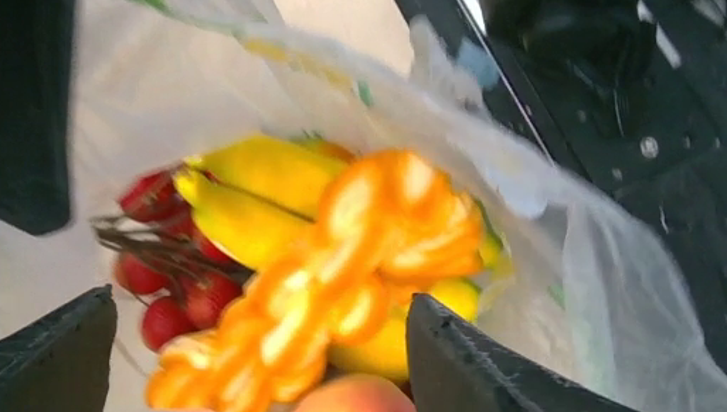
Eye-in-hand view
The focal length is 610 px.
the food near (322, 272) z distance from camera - 0.284m
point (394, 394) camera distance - 0.326m
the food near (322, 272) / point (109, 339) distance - 0.153m
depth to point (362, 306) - 0.290m
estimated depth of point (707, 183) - 0.365m
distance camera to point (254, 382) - 0.316m
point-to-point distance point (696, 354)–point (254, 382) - 0.240m
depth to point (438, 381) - 0.120m
